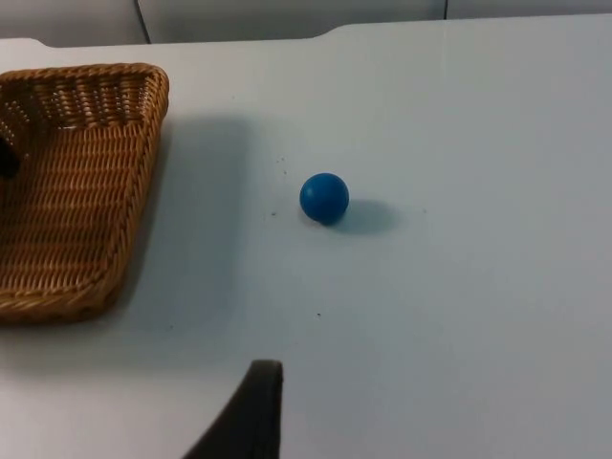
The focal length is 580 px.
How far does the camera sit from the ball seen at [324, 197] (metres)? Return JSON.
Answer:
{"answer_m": 0.505}
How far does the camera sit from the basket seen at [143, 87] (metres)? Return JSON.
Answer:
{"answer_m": 0.621}
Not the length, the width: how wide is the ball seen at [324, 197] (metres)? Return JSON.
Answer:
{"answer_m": 0.044}
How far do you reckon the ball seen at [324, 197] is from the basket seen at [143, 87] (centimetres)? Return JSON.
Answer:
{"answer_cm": 25.4}
